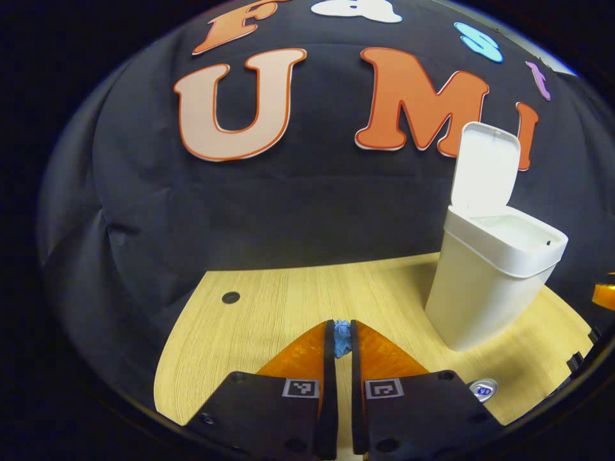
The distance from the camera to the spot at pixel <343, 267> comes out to 64.2 cm.
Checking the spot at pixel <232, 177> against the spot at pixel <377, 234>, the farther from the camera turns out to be the spot at pixel <377, 234>.
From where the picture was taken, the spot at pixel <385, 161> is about 45.5 cm away.
